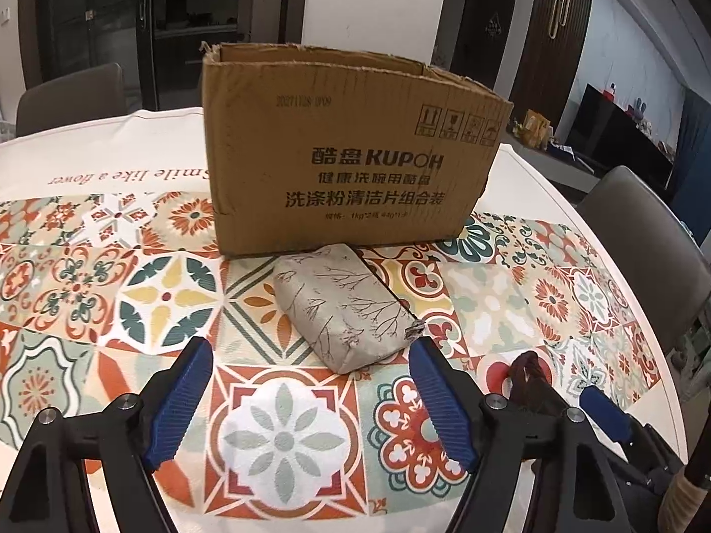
Can I get the width of the grey furry pouch?
[a] 3cm
[b] 6cm
[c] 2cm
[d] 10cm
Answer:
d
Between the grey furry pouch at x=337, y=304 and the brown cardboard box at x=326, y=146, how far is it?
[a] 5cm
[b] 10cm
[c] 3cm
Answer:
b
